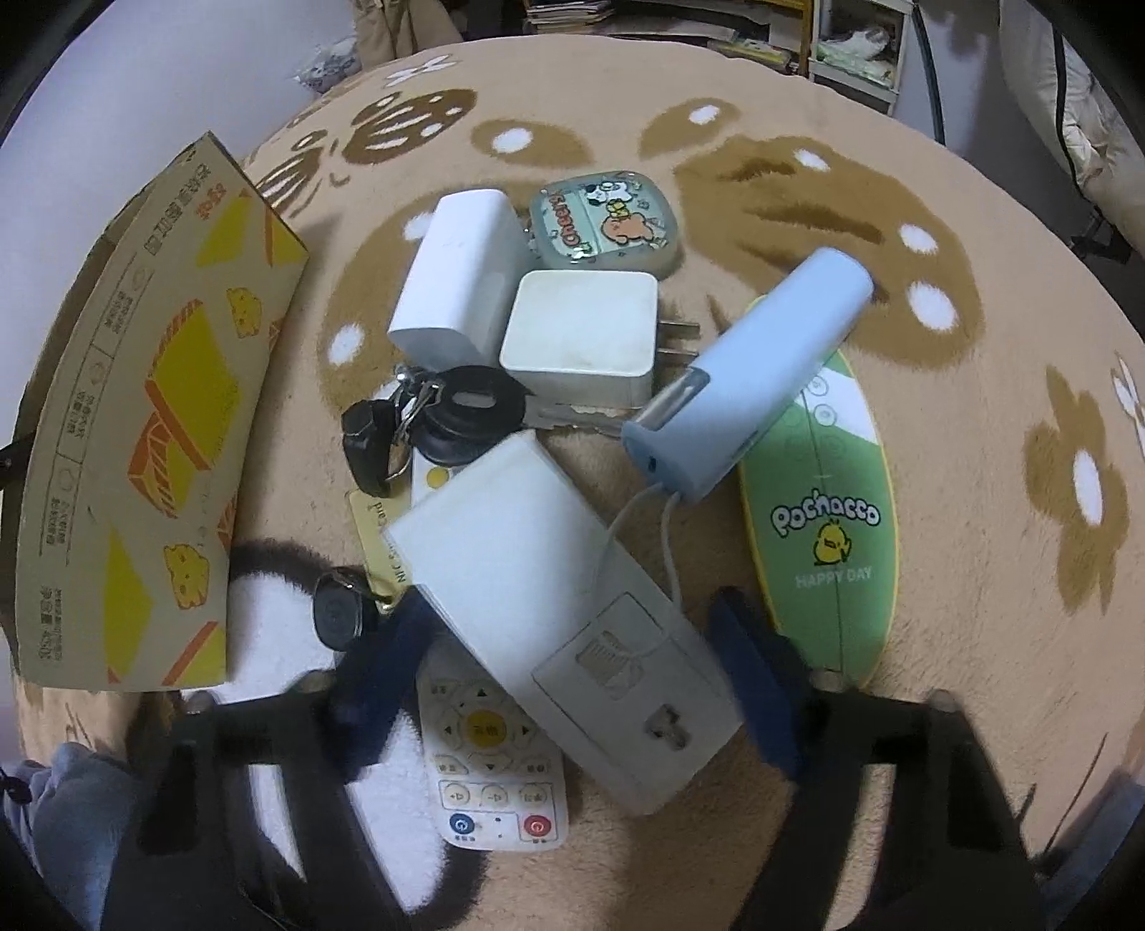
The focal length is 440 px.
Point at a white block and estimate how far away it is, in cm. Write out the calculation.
Pixel: (582, 331)
Edge pixels: (505, 335), (655, 340)
Apparent span = √((655 - 505)² + (340 - 335)²) = 150 px
Physical span ≈ 5.0 cm
Distance from the camera = focal length × physical span / apparent span = 440 × 5.0 / 150 = 14.7 cm
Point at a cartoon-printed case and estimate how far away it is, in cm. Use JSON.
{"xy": [610, 221], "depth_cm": 15.0}
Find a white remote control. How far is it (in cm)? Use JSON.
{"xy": [494, 770], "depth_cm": 10.7}
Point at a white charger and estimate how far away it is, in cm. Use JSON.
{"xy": [471, 263], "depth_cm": 12.8}
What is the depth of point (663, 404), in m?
0.11
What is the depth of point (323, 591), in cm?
14.5
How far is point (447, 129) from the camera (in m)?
0.23
